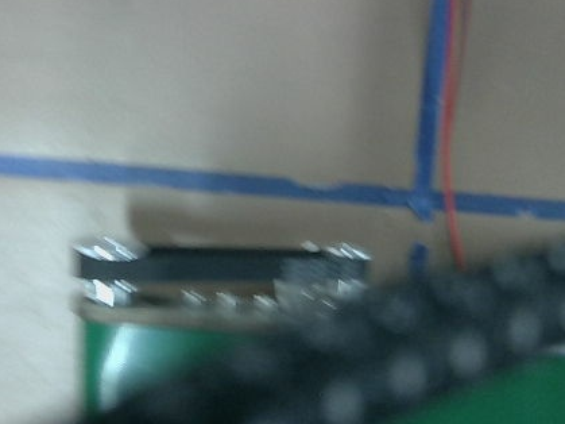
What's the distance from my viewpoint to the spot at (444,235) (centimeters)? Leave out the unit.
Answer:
31.6
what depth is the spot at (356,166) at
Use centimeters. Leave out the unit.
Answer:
30.7
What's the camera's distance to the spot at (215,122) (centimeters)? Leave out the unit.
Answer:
29.7
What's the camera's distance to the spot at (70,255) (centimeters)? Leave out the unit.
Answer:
29.9
